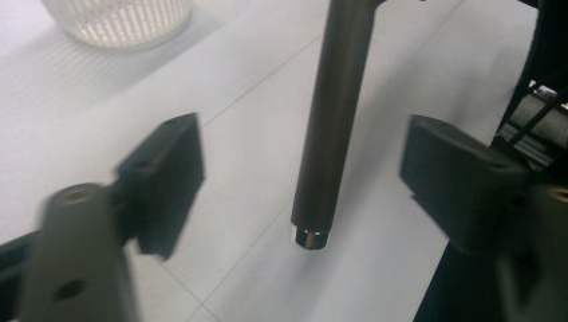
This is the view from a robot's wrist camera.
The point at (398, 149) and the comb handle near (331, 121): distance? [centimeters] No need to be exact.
approximately 16 centimeters
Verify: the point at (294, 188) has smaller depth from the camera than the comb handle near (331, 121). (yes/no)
no
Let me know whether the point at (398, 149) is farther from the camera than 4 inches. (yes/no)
yes
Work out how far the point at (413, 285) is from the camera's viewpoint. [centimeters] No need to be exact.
approximately 20 centimeters
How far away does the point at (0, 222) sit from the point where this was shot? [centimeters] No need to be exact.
approximately 18 centimeters
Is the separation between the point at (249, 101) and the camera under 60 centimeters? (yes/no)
yes
